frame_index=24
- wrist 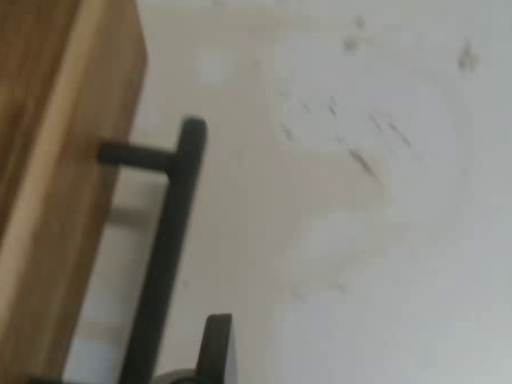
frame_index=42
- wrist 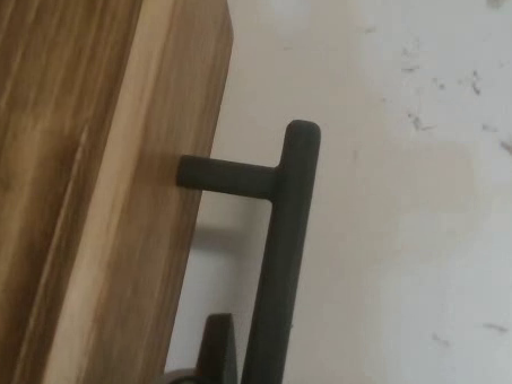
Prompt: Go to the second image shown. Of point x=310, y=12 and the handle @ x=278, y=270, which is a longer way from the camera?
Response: Point x=310, y=12.

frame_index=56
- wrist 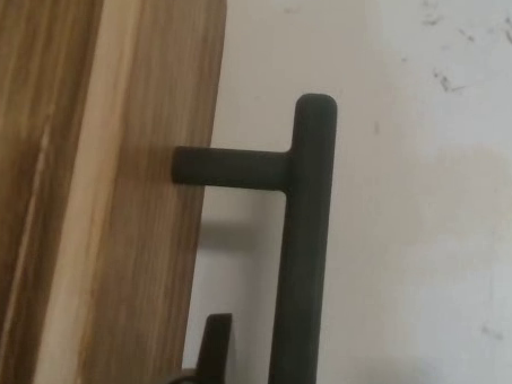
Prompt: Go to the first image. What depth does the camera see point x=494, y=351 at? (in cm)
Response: 39.6 centimeters.

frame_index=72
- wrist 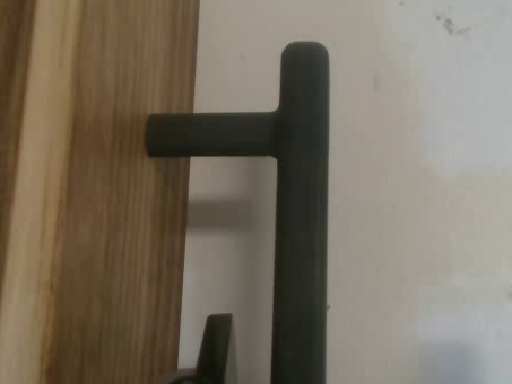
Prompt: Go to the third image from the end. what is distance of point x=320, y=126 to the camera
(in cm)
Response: 35.2 centimeters.

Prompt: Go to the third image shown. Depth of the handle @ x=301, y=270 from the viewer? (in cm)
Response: 21.8 centimeters.

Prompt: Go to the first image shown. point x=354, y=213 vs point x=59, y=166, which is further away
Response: Point x=354, y=213.

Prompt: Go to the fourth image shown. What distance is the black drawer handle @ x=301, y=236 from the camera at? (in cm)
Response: 19.1 centimeters.

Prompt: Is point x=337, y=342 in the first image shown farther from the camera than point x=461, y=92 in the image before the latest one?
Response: Yes.

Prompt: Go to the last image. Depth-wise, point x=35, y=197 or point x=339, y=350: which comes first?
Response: Point x=35, y=197.

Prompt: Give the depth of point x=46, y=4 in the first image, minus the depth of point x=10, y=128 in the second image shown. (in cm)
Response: 11.5 centimeters.

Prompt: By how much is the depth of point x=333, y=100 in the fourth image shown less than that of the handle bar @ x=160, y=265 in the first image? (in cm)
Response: 6.8 centimeters.

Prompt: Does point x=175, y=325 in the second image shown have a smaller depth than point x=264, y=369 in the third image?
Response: No.

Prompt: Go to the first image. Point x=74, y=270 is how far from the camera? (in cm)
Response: 36.7 centimeters.

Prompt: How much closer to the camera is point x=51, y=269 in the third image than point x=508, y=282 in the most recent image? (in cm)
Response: 7.8 centimeters.

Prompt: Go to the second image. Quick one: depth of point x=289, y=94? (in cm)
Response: 35.9 centimeters.

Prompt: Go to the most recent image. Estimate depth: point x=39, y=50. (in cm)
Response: 15.5 centimeters.

